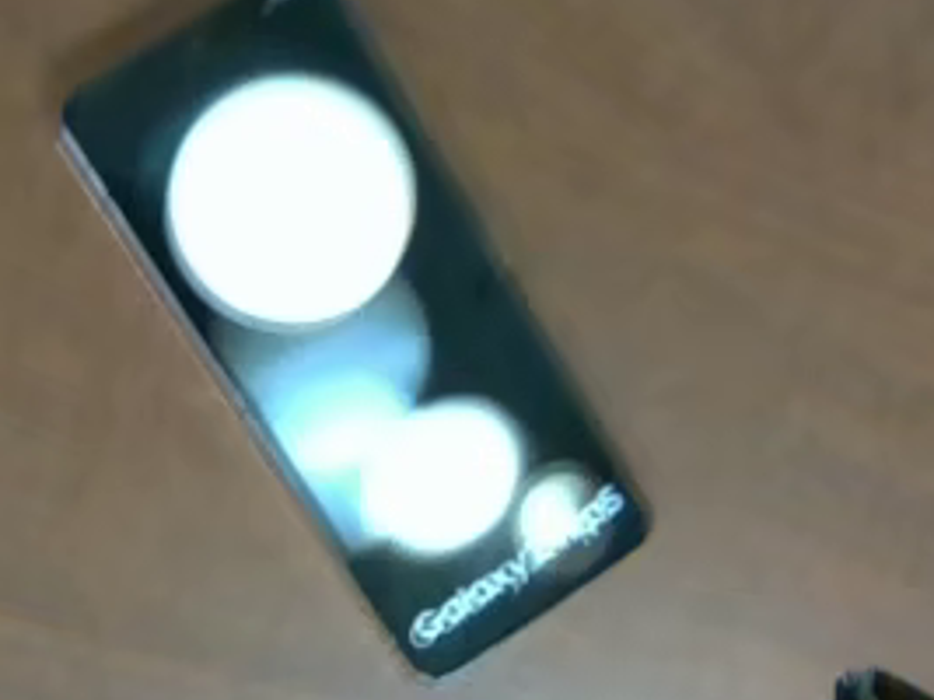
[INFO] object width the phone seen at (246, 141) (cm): 7.0
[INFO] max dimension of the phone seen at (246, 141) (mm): 165
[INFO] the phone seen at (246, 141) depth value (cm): 26.3
